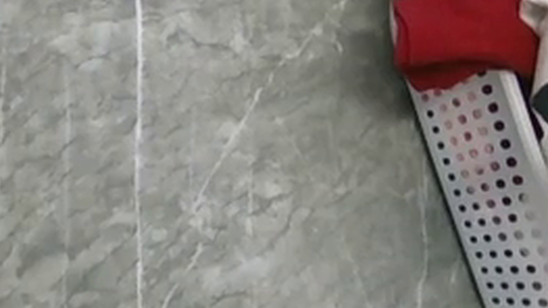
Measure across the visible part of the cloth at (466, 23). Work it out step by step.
Physical size ≈ 6.8 cm
Opposite edges: (397, 32), (519, 17)
Apparent size = sqrt((519 - 397)^2 + (32 - 17)^2) = 123 px
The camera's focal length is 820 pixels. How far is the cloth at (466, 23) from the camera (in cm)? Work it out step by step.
Distance = focal length * physical size / apparent size = 820 * 6.8 / 123 = 45.3 cm
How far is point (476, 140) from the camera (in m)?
0.507
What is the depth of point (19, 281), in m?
0.358
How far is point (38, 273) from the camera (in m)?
0.364
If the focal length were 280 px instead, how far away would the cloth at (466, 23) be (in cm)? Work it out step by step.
Distance = focal length * physical size / apparent size = 280 * 6.8 / 123 = 15.5 cm
